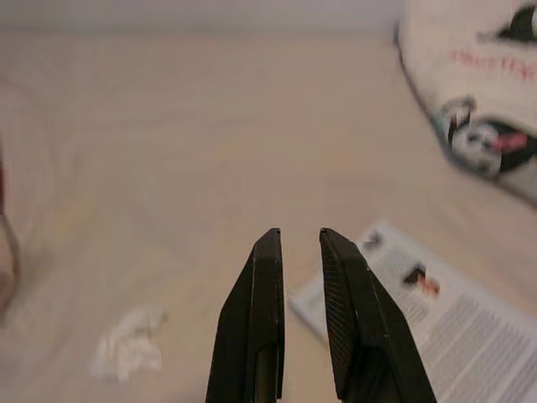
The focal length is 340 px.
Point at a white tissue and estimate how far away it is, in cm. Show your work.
Position in the image: (126, 352)
Edges: (124, 381), (129, 313)
Span in the image = √((129 − 124)² + (381 − 313)²) = 68 px
True span ≈ 6.3 cm
Distance from the camera = focal length × true span ÷ span in the image = 340 × 6.3 ÷ 68 = 31.5 cm
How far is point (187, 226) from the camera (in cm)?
42.1
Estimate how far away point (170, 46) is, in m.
0.808
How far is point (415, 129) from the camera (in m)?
0.546
